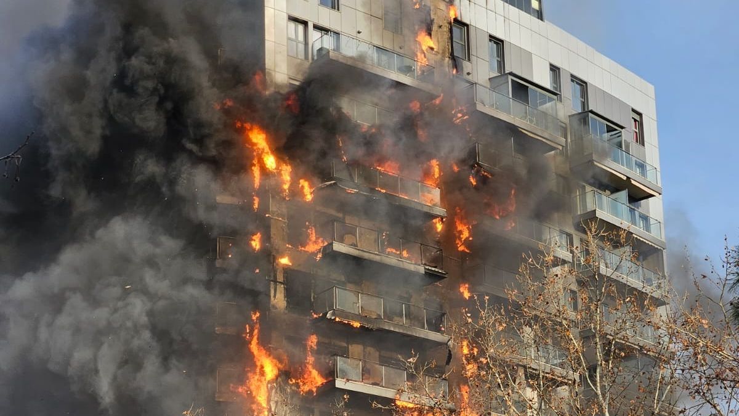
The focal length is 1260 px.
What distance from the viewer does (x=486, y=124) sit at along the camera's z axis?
56.0m

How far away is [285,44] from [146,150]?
7278 millimetres

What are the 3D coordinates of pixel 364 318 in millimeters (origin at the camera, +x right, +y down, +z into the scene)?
(-200, 4205, 48000)

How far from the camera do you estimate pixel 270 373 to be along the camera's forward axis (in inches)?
1857

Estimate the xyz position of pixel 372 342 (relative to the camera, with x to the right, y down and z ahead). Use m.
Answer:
(0.13, 5.31, 49.53)

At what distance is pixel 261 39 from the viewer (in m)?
50.2

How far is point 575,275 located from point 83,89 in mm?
23660

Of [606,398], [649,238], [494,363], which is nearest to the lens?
[606,398]

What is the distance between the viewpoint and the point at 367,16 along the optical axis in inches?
2112

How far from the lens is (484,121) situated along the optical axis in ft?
183

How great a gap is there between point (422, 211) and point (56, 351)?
15.8 meters

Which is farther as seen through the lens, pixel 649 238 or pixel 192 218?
pixel 649 238

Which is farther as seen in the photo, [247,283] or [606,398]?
[247,283]

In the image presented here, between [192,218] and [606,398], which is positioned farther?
[192,218]

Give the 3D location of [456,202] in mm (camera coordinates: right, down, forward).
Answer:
(3850, -247, 56000)

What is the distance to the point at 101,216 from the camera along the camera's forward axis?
5238 centimetres

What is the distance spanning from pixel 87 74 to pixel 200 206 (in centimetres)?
945

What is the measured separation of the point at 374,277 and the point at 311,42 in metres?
9.88

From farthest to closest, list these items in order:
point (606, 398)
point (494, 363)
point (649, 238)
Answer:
point (649, 238), point (494, 363), point (606, 398)

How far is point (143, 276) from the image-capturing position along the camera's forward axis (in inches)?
1959

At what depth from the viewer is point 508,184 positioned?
5738 centimetres

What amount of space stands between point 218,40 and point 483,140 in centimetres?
1264

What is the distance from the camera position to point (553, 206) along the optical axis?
196ft
